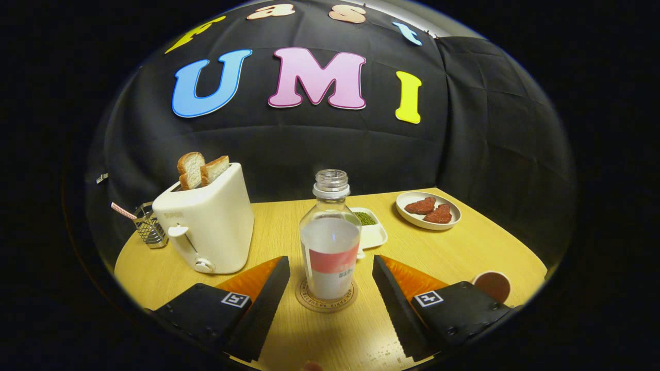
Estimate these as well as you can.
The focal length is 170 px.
Operator: Please compute the straight-line distance between the bottle at pixel (330, 242) and the cream toaster at pixel (209, 224). A rough figure will do. Don't use digits.
Robot: Sixteen centimetres
Operator: Q: distance between the round plate at pixel (429, 210) and the small white dish at pixel (372, 233)? A rough figure will do. Don't use digits.
Robot: Twenty-one centimetres
Operator: Between the round plate at pixel (429, 210) and the cream toaster at pixel (209, 224), which is nearer the lens?
Robot: The cream toaster
Operator: Report the depth value at the small white dish at pixel (372, 233). A rough figure will do. Don't use digits.
Robot: Thirty-five centimetres
Operator: Say the depth of the bottle at pixel (330, 242). A rough figure will do. Don't use digits.
Robot: Thirteen centimetres
